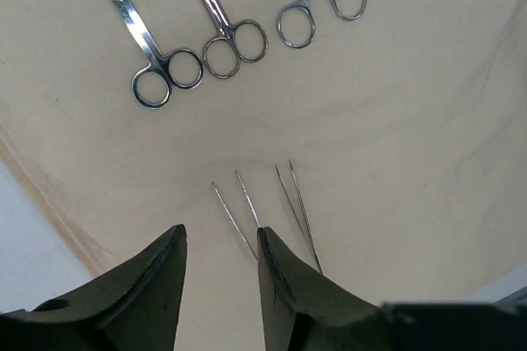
The left/right displacement of the cloth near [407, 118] relative to the tool tip is 145 millimetres to the right.
Counting only the direction the gripper points, the cloth is ahead of the jaw tips by 165 millimetres.
